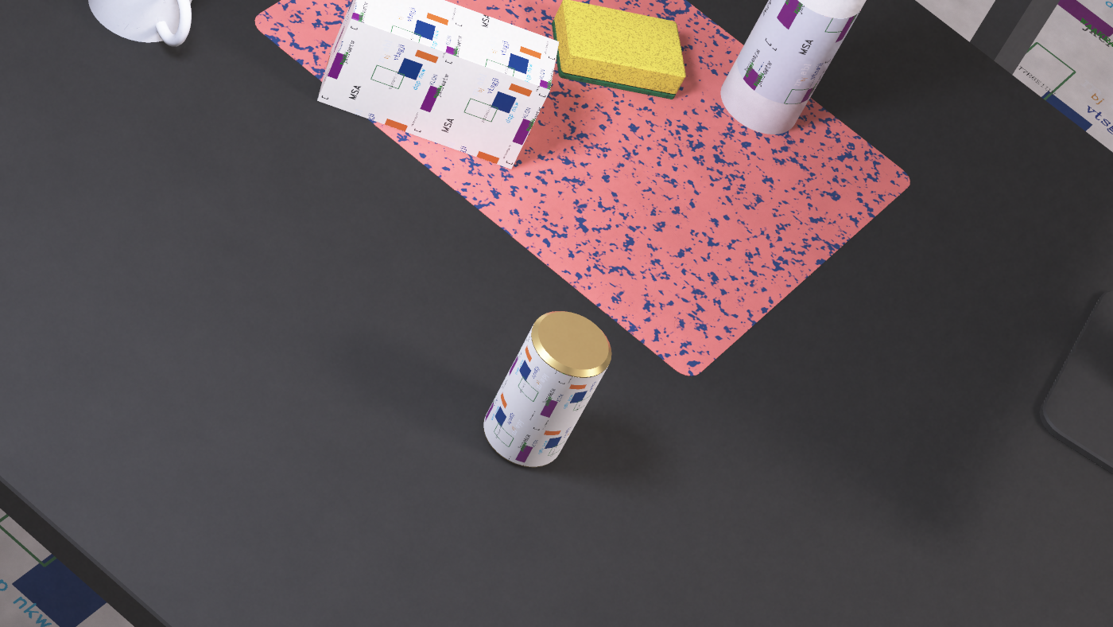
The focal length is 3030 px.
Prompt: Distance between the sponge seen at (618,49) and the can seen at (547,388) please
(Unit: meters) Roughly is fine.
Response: 0.5 m.

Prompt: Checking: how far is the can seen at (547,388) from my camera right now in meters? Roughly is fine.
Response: 2.3 m.

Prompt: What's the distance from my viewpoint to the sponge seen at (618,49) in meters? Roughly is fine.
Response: 2.7 m.

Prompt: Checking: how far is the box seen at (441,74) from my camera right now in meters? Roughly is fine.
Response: 2.6 m.

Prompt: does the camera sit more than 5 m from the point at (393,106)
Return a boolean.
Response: False

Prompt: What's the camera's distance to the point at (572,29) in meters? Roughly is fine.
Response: 2.7 m.

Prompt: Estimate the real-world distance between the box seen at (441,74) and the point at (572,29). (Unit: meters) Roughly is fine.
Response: 0.2 m.

